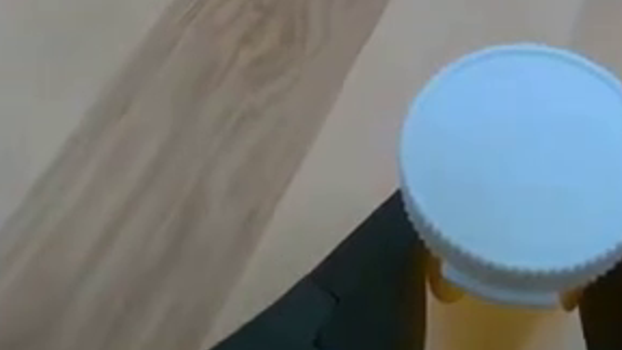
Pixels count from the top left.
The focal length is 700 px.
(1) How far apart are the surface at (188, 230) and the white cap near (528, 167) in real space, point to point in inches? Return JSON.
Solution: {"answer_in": 3}
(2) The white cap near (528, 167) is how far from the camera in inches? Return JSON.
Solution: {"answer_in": 3}
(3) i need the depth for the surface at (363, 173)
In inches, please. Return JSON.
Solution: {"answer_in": 5}
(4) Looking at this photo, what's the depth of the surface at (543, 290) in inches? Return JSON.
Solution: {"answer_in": 3}
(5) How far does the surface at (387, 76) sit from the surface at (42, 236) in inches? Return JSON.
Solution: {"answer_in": 3}
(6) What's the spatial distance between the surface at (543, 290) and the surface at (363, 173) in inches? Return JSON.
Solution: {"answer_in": 3}
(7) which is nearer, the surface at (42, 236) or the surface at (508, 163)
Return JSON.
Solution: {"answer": "surface at (508, 163)"}
